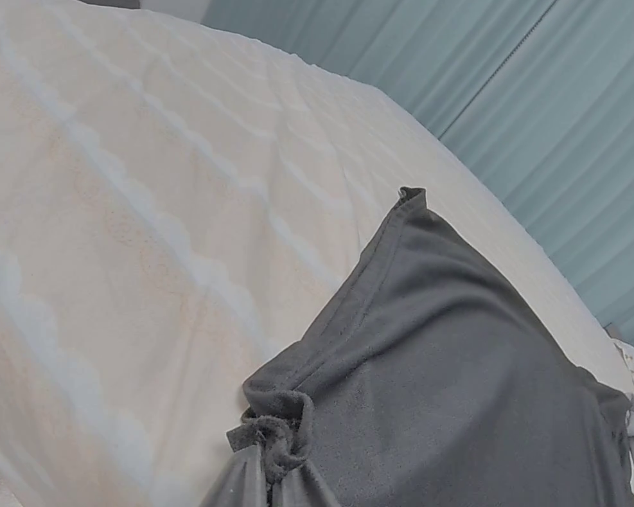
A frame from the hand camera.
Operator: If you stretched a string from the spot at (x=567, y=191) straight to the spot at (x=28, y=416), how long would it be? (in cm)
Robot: The distance is about 182.7 cm.
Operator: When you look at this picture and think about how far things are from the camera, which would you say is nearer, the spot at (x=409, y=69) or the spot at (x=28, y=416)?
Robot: That would be the spot at (x=28, y=416).
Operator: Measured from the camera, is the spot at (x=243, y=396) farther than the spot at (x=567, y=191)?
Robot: no
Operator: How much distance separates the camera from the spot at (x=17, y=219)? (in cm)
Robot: Its depth is about 11.4 cm.
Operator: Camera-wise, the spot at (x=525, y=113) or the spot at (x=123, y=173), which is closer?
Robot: The spot at (x=123, y=173), it seems.
